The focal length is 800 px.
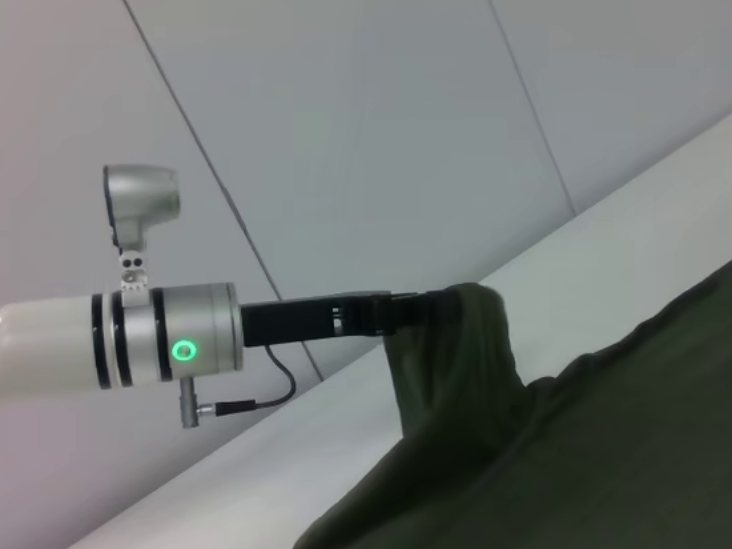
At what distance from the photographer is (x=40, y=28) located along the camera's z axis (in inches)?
29.43

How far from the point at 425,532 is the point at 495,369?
0.122 metres

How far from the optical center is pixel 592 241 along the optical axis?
881 mm

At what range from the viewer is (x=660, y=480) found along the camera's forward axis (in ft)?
1.449

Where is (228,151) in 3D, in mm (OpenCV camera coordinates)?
(-141, -126, 830)

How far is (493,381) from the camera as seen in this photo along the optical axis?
0.557 meters

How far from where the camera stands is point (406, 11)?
89.7 cm

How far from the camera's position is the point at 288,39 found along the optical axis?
844mm

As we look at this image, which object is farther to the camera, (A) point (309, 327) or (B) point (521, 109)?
(B) point (521, 109)

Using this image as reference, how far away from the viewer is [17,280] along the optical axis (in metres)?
0.761

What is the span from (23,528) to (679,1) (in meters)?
0.979

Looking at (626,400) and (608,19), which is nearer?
(626,400)

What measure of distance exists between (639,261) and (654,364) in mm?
222

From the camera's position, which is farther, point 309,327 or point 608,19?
point 608,19

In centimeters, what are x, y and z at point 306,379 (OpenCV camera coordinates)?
(-6.5, 11.4, 88.4)

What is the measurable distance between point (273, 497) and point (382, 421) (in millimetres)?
111

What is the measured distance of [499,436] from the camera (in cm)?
54.9
